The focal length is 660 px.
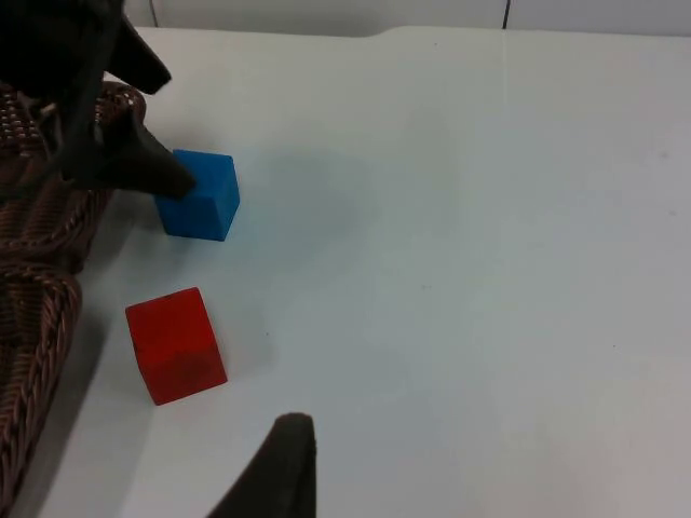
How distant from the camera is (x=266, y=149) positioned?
1.956 feet

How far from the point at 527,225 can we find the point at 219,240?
0.246 meters

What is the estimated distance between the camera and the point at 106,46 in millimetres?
376

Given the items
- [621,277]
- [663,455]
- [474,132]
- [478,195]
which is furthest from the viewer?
[474,132]

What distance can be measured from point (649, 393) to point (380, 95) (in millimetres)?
372

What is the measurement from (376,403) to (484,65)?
409 mm

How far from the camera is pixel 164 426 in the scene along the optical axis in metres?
0.419

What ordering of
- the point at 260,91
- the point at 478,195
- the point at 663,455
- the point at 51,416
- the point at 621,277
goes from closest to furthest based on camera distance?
the point at 663,455 → the point at 51,416 → the point at 621,277 → the point at 478,195 → the point at 260,91

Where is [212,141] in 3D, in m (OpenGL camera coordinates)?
(-0.121, 0.125, -0.605)

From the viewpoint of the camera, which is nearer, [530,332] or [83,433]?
[83,433]

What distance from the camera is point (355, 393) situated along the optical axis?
16.99 inches

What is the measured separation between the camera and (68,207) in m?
0.527

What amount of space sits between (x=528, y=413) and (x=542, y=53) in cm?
42.7

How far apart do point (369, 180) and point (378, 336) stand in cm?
16.4

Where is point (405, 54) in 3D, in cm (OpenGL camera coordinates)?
(6.4, 23.4, -69.3)

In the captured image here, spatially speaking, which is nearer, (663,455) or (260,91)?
(663,455)

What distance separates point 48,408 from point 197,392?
0.294 feet

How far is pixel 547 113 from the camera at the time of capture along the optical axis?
623 mm

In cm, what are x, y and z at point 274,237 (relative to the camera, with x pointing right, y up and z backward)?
(-5.5, 3.2, -52.4)

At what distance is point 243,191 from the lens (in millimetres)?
561

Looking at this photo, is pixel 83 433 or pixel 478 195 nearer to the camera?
pixel 83 433

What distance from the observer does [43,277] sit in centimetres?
41.7

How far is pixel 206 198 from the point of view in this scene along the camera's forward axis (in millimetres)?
488
